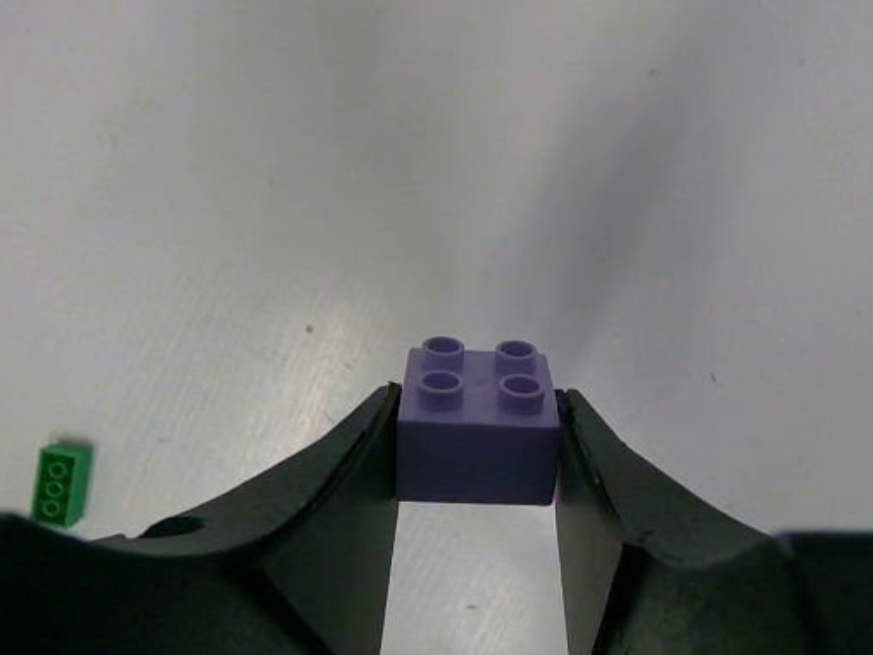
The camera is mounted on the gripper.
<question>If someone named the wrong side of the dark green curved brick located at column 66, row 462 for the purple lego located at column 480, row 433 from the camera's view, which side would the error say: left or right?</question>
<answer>Left</answer>
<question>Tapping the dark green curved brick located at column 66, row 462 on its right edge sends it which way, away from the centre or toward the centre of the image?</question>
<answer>Away from the centre</answer>
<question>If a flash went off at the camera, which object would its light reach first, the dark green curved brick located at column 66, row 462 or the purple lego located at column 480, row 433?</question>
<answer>The purple lego</answer>
